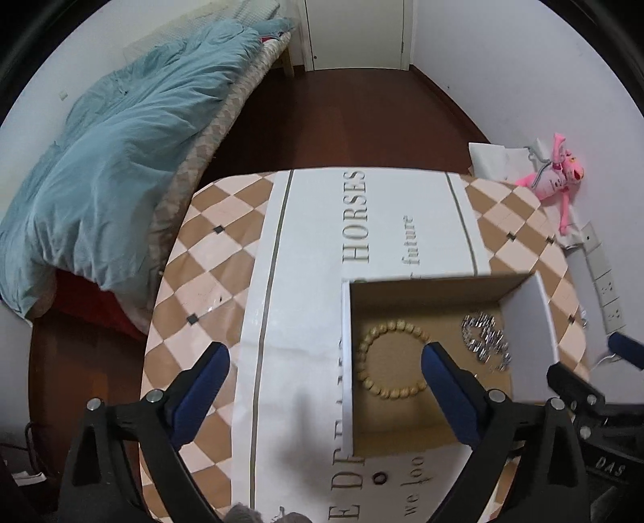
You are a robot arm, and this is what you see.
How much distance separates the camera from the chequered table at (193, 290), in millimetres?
About 258 mm.
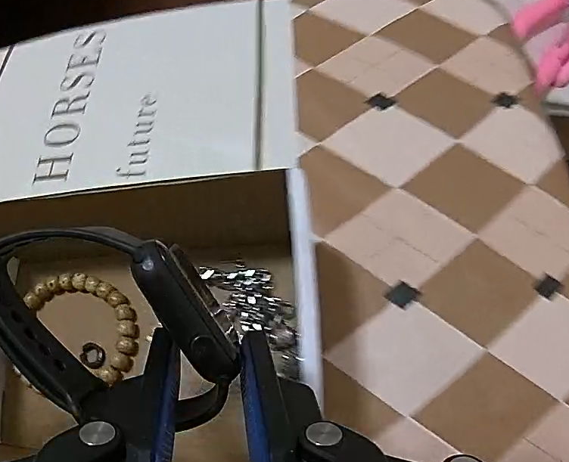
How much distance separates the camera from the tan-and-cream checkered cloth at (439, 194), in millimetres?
About 249 mm.
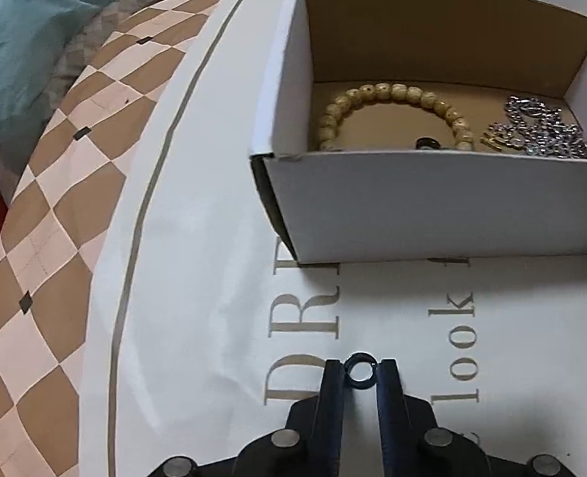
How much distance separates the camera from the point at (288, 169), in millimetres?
About 87 mm.
